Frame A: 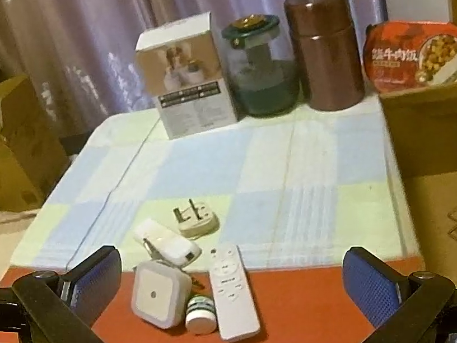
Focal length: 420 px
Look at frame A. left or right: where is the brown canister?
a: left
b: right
b: right
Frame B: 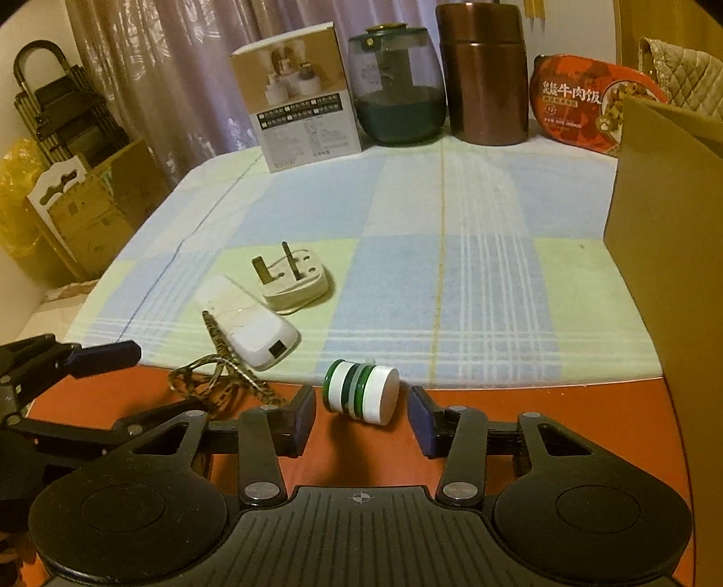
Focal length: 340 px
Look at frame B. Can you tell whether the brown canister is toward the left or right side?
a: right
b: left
a: right
